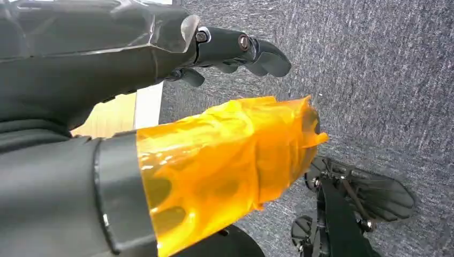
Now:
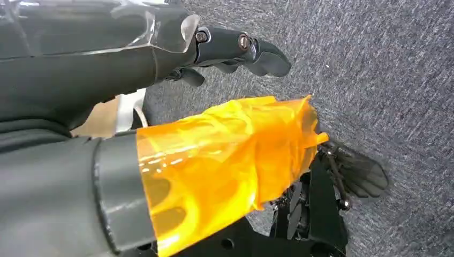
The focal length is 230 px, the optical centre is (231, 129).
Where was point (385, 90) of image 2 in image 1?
[381, 105]
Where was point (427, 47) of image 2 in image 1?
[408, 60]
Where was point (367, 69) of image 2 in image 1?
[358, 90]
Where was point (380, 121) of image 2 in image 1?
[386, 136]
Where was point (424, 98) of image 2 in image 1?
[421, 106]
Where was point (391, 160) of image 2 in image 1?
[410, 175]
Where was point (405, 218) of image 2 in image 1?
[446, 238]
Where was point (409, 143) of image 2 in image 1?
[422, 153]
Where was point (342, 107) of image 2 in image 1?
[344, 130]
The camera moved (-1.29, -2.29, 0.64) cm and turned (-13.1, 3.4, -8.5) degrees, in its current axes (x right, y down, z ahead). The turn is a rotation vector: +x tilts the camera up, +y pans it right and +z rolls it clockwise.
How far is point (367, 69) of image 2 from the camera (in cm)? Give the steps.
Match in image 1: (358, 90)
Lens distortion: small
Corrected for the turn = (358, 90) rotated by (13.1, -3.4, 8.5) degrees = (356, 55)
Parallax in y = 55 − 69 = -14 px
Pixels from centre = 55 − 129 = -74 px
Depth = (focal length × move down − pixels from centre × move ahead) / parallax = (230 × (-2.29) − (-74) × 0.64) / (-14) = (-526.7 − (-47.36)) / (-14) = -479.34 / (-14) = 34.2 cm
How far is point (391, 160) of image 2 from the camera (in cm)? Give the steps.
Match in image 1: (410, 175)
Lens distortion: small
Corrected for the turn = (410, 175) rotated by (13.1, -3.4, 8.5) degrees = (380, 144)
Parallax in y = 144 − 160 = -16 px
Pixels from centre = 144 − 129 = 15 px
Depth = (focal length × move down − pixels from centre × move ahead) / parallax = (230 × (-2.29) − 15 × 0.64) / (-16) = (-526.7 − 9.6) / (-16) = -536.3 / (-16) = 33.5 cm
